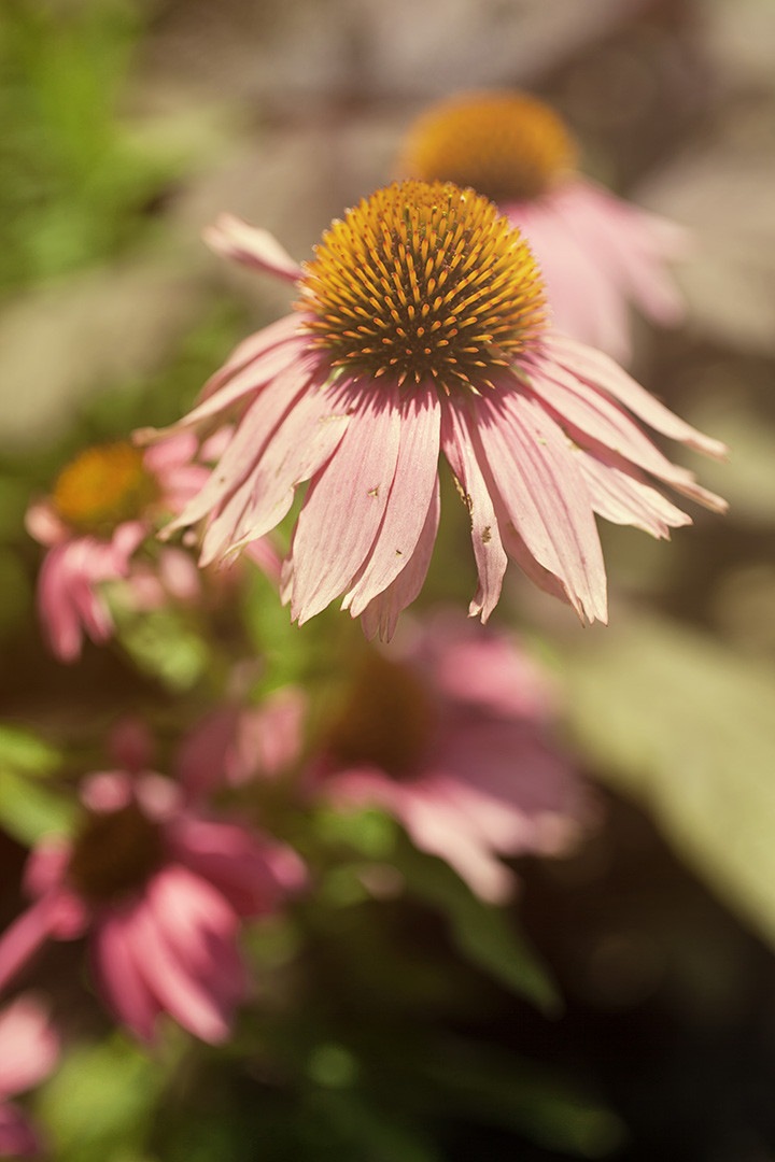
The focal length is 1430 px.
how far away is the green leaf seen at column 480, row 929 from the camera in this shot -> 26.4 cm.
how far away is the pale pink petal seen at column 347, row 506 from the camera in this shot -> 18.2 cm.
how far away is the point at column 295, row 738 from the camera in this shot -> 29.1 cm.
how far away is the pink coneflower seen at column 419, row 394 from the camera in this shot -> 18.6 cm.
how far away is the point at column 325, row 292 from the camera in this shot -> 19.5 cm.
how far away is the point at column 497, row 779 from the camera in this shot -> 31.4 cm.
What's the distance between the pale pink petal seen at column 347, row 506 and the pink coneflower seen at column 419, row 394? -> 1.8 cm.
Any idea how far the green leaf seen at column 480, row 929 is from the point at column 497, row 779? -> 5.4 cm.
